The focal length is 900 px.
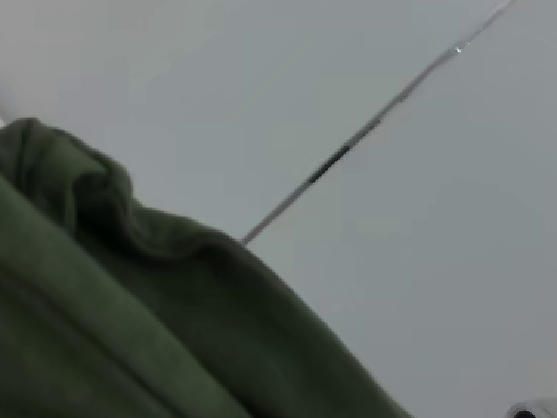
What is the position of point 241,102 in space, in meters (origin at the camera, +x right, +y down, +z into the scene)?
(-0.029, -0.085, 0.715)

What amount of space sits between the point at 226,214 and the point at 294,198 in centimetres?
5.7

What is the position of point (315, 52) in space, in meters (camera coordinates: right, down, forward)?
(0.028, -0.121, 0.699)

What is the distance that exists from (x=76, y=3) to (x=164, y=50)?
0.089 meters

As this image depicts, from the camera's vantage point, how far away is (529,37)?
26.24 inches

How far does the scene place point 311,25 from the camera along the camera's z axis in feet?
2.294

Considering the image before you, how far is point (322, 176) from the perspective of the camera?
0.704m

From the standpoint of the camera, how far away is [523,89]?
0.669 meters

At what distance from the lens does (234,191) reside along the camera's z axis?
720 millimetres

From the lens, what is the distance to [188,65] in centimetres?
72.3

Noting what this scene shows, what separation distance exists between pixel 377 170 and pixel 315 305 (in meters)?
0.116

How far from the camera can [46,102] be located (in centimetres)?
75.2

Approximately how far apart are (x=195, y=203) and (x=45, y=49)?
18.5 centimetres

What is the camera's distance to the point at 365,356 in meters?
0.706

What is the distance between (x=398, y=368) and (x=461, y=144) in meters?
0.177

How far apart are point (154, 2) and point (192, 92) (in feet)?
0.264

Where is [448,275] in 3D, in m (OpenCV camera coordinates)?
(0.127, 0.050, 0.688)

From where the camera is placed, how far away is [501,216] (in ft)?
2.223
